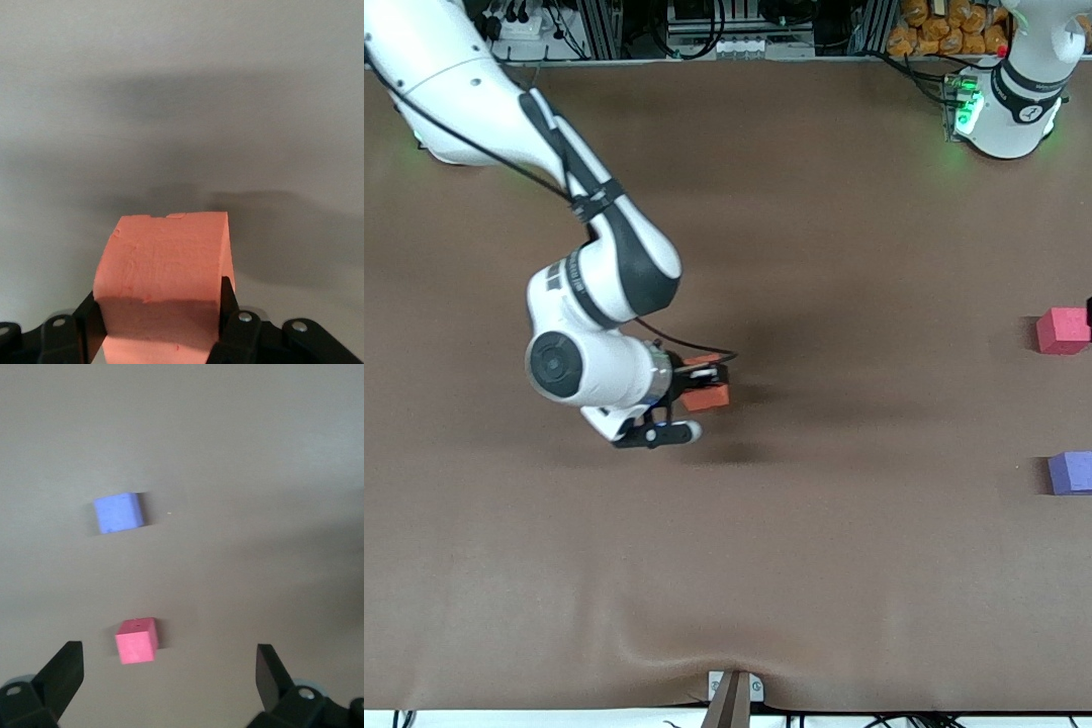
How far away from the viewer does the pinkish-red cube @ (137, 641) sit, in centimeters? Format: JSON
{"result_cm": 52.8}

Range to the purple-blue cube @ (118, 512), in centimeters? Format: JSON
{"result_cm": 48.7}

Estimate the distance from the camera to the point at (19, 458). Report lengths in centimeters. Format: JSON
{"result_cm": 53.8}

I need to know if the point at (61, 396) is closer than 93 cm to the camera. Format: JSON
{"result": true}

